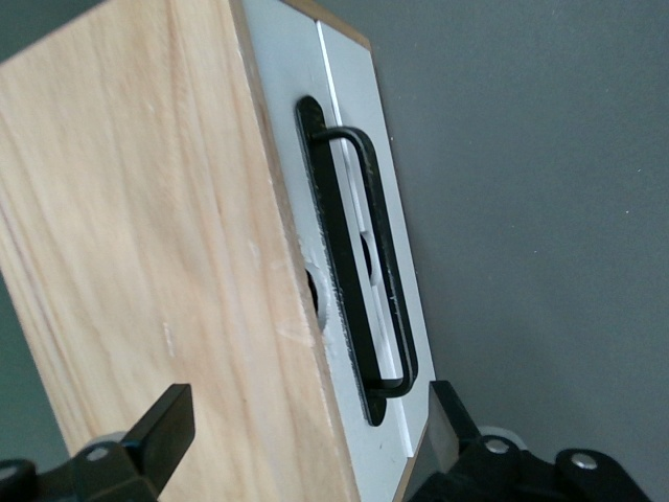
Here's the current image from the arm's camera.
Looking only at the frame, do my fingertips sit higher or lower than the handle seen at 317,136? lower
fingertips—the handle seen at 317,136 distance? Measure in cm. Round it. 14
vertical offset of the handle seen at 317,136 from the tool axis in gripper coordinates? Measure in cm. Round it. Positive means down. -12
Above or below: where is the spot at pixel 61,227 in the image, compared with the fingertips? above
